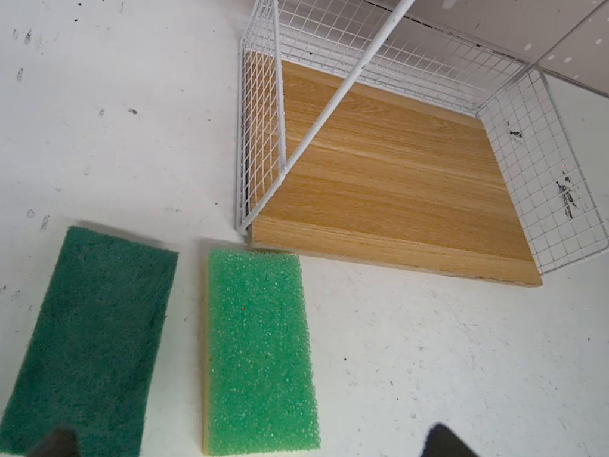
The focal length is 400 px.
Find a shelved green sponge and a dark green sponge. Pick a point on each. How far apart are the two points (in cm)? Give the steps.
Shelved green sponge: pixel (259, 405), depth ~ 23.7 cm
Dark green sponge: pixel (89, 363), depth ~ 21.5 cm
Gap in the image plane ~ 9.7 cm
Depth gap = 23.7 - 21.5 = 2.2 cm
Straight-line distance = sqrt(gap in the image plane**2 + depth gap**2) = sqrt(9.7**2 + 2.2**2) = 9.9 cm
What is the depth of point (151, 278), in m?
0.25
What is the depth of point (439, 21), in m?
0.58
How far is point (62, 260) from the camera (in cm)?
23.3
